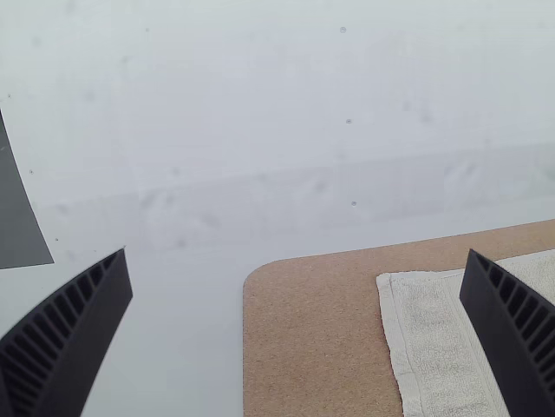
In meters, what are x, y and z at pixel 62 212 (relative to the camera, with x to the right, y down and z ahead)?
(-0.440, -0.008, 0.789)

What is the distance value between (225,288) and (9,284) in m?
0.28

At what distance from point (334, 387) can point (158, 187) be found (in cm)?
54.9

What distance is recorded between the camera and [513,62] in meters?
0.69

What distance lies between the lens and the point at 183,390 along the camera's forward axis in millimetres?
342

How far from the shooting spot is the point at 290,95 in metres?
0.71

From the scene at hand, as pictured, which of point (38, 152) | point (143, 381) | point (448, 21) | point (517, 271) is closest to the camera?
point (143, 381)

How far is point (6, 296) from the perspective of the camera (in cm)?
45.2

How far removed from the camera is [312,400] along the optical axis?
323 millimetres

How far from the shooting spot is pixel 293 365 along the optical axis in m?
0.35

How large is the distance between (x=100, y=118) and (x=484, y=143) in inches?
25.69

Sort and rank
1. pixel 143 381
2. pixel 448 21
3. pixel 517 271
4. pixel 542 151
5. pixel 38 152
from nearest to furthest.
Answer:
pixel 143 381, pixel 517 271, pixel 448 21, pixel 38 152, pixel 542 151

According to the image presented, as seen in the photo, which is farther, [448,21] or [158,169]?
[158,169]

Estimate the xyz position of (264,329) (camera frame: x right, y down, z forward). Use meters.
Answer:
(-0.028, 0.093, 0.389)

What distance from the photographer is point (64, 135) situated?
0.71 m

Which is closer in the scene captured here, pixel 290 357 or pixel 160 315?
pixel 290 357

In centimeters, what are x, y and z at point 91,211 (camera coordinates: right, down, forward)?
(-37.5, -1.0, 79.3)

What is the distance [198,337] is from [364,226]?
0.21 metres

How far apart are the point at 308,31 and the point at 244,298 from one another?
1.367 feet

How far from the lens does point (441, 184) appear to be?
818 millimetres

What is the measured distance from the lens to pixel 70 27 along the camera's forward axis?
0.60 meters

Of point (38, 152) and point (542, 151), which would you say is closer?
point (38, 152)

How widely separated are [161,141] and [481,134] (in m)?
0.54
